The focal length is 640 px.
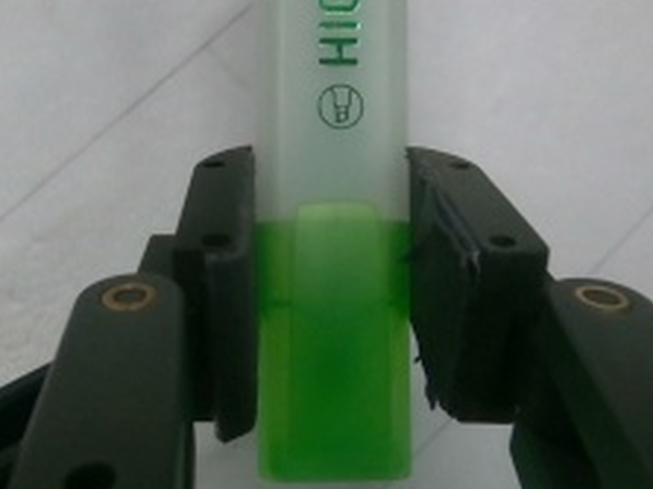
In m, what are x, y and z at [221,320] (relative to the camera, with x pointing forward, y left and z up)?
(0.080, 0.013, -0.010)

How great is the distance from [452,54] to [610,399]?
0.097 m

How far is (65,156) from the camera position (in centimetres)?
13.2

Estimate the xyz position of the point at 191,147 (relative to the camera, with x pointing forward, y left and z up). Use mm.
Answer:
(135, 29, 21)

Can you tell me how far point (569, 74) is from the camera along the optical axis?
0.144m

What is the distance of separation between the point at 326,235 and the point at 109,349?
1.46 inches

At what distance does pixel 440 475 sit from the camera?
0.126 m

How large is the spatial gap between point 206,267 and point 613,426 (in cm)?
4.8

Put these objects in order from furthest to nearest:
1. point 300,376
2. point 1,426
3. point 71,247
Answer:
point 71,247, point 300,376, point 1,426

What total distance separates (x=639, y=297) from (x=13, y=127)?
12.2 centimetres

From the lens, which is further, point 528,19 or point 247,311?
point 528,19

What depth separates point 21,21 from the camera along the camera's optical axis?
13.7 centimetres

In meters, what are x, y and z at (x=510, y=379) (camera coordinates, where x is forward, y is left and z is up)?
(0.086, -0.025, -0.018)

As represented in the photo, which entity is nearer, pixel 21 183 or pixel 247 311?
pixel 247 311

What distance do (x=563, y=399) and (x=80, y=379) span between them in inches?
2.11

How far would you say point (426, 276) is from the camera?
9.2 cm

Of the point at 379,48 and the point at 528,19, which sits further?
the point at 528,19

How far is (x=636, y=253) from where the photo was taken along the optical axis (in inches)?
5.40

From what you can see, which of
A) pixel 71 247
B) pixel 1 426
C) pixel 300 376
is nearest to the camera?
pixel 1 426

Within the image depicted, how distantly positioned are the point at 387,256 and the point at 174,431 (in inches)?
1.83

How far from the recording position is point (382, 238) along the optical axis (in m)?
0.094

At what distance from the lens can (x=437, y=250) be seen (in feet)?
0.290

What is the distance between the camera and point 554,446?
0.077 metres
